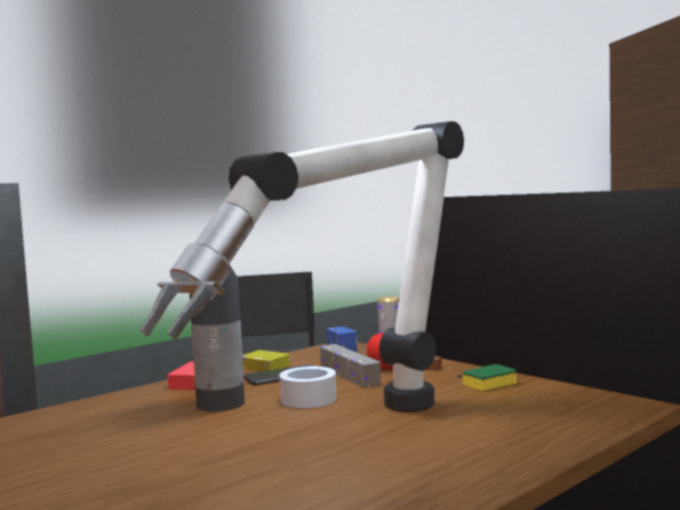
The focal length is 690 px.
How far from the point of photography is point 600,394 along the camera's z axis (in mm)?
1221

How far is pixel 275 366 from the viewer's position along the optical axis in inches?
58.38

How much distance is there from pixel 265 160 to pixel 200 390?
1.629 feet

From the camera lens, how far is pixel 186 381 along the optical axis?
1.361 meters

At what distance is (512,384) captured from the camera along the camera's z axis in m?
1.305

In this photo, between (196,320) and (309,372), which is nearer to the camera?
(196,320)

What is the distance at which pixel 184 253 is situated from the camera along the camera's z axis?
872 millimetres

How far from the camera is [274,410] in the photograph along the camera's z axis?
1.206m

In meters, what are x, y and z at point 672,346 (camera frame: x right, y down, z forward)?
(0.702, 0.194, 1.467)

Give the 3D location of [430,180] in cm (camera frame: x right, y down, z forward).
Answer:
(15.9, -13.1, 120.8)

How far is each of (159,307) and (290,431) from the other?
338 millimetres

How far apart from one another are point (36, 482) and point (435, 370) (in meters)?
0.788

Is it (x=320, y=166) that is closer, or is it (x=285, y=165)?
(x=285, y=165)

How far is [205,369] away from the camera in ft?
3.962

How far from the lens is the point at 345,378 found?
4.553 feet

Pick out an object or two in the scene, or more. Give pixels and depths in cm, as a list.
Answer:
- box (265, 360): 147.2 cm

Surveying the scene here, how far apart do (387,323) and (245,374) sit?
0.337m

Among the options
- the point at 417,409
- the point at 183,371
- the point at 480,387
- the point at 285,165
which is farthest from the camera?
the point at 183,371
